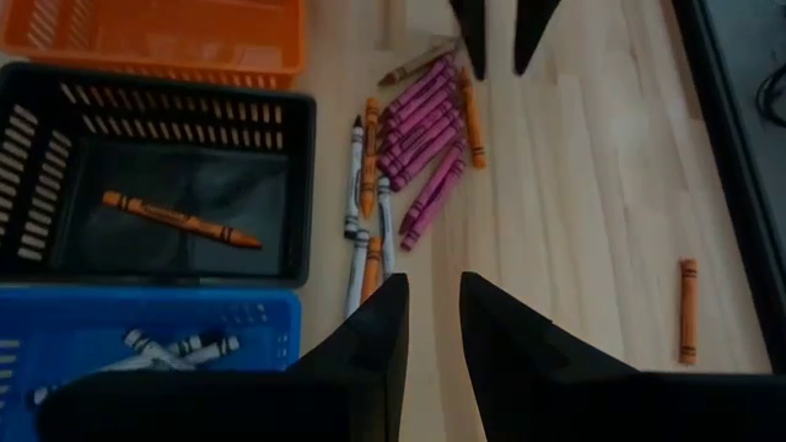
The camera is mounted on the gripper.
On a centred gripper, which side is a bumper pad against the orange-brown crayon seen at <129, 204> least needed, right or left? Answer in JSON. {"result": "right"}
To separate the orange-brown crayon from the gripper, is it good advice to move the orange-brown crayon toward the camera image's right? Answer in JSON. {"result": "no"}
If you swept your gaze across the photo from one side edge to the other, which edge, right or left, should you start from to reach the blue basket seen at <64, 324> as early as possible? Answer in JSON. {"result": "left"}
